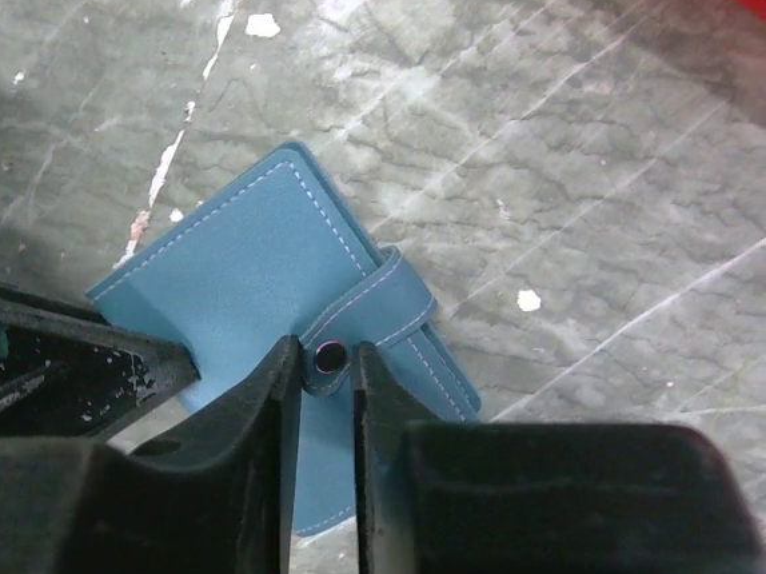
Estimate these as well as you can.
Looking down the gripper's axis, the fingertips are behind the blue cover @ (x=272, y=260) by 2.0cm.
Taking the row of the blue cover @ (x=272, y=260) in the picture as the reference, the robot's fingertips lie below it.
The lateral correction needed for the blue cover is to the left.
